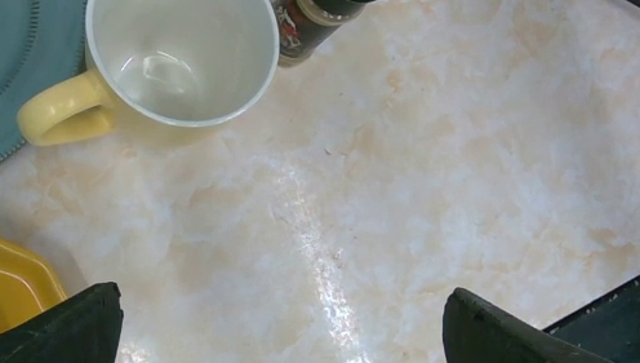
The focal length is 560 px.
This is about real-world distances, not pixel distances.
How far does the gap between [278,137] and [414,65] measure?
0.116 metres

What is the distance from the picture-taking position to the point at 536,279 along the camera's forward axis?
42.3 centimetres

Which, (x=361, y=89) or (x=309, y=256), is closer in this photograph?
(x=309, y=256)

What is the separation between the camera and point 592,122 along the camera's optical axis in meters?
0.462

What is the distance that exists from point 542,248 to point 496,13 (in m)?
0.178

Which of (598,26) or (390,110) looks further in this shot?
(598,26)

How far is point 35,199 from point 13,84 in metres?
0.061

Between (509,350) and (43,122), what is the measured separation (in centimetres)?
19.3

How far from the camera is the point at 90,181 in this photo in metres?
0.307

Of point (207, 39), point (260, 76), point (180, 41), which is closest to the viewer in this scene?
point (260, 76)

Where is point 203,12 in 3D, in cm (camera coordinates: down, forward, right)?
(-8.2, 27.5, -5.7)

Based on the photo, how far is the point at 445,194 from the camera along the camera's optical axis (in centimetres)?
40.0

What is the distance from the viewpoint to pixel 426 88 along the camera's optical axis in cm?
40.3

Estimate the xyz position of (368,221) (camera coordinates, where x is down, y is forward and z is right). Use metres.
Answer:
(0.027, 0.373, 0.031)

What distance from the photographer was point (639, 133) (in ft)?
1.576

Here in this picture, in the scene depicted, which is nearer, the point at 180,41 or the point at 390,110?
the point at 180,41

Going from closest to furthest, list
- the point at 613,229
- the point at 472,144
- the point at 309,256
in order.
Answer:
the point at 309,256 → the point at 472,144 → the point at 613,229

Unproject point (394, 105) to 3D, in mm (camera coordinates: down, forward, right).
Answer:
(-51, 391, 50)

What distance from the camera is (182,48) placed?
31.6 cm

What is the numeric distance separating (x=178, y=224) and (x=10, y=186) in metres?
0.093

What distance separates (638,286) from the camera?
0.462 metres

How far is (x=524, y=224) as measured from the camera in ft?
1.392

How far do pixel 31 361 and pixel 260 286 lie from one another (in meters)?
0.248
